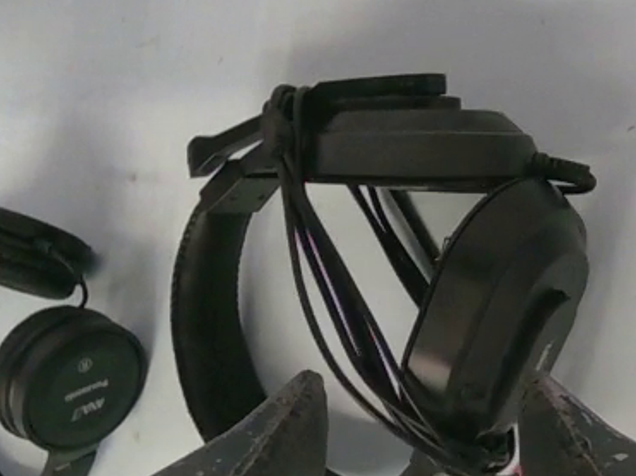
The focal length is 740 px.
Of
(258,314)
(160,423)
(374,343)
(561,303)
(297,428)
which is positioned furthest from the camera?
(160,423)

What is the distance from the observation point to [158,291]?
390 mm

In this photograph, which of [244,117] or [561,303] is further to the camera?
[244,117]

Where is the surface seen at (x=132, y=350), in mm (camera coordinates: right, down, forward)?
(-90, 56, 378)

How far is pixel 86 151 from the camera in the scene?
43.0 centimetres

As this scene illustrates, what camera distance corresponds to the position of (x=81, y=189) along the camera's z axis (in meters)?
0.43

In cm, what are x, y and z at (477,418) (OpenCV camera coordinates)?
(5.1, 5.8, 22.8)

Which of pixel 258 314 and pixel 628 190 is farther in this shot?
pixel 258 314

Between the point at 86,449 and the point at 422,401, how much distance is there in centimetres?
21.2

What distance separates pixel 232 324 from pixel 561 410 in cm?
24.8

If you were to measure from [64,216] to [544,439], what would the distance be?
37.5 centimetres

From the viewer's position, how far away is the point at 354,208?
32.5cm

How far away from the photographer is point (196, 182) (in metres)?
0.38

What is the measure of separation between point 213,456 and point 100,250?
33.4cm

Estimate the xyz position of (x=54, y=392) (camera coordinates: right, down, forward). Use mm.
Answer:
(-118, 71, 348)

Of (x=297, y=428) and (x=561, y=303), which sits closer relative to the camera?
(x=297, y=428)

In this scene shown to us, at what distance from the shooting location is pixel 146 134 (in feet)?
1.33

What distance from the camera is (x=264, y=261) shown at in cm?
35.2

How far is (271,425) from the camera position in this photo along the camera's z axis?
10.9 centimetres

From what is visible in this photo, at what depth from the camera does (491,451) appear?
0.24 m

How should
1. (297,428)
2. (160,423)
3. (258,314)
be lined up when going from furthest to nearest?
(160,423) > (258,314) > (297,428)

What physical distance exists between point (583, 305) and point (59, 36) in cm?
33.8
